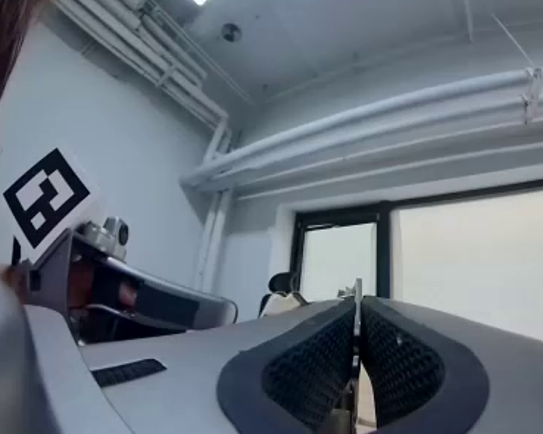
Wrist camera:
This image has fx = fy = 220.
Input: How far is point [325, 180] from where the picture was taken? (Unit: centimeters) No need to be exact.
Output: 180
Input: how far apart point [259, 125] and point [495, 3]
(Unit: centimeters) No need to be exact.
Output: 278
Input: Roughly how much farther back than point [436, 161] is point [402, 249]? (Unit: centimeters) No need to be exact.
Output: 35
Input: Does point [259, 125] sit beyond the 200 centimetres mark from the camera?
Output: Yes.
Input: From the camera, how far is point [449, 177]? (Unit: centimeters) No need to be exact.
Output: 106
